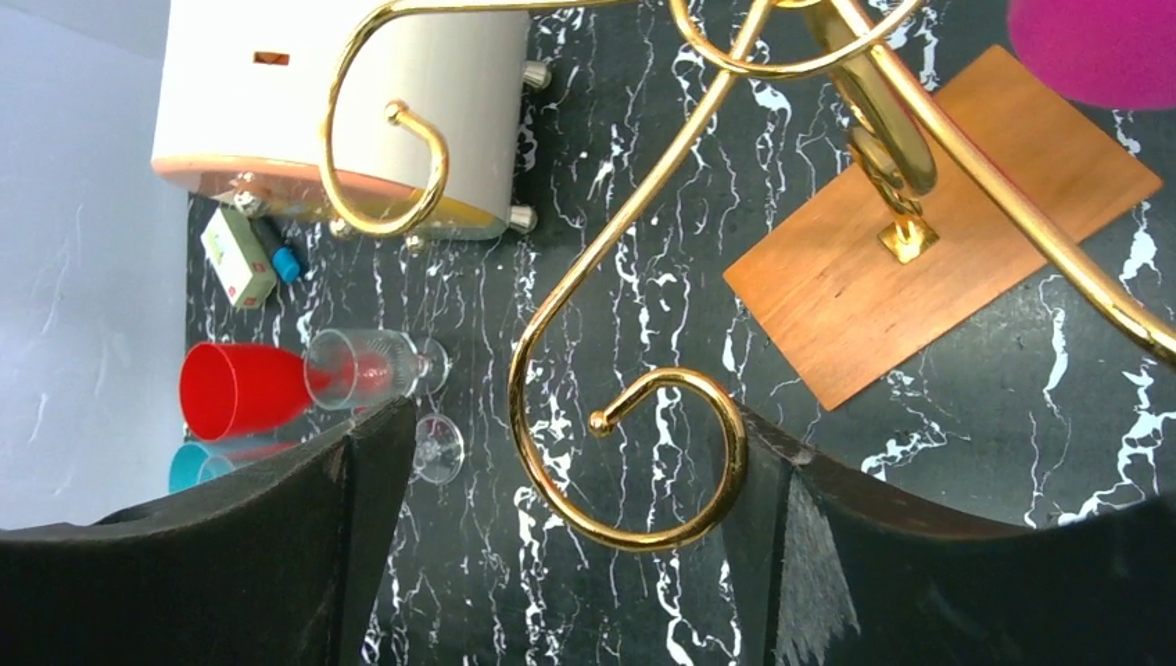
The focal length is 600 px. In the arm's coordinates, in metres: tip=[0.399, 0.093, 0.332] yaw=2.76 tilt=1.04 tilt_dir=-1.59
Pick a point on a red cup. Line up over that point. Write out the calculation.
Red cup: at (243, 385)
Going straight down, the gripper lands at: (805, 390)
Offset right in the image ≈ -0.401 m
Offset up in the image ≈ 0.006 m
Image right, in the arm's axes = (cos(yaw), sin(yaw)) = (cos(2.76), sin(2.76)) = (-0.928, 0.372)
Image up, in the arm's axes = (-sin(yaw), cos(yaw)) = (-0.372, -0.928)
Move = offset right × image right + offset up × image up = -0.401 × (-0.928, 0.372) + 0.006 × (-0.372, -0.928) = (0.370, -0.155) m
Target = tip + move = (0.399, 0.093) + (0.370, -0.155) = (0.769, -0.062) m
Distance to move = √(0.370² + (-0.155)²) = 0.401 m
Lined up before the move (within 0.02 m)? 0.401 ≥ 0.02, so no
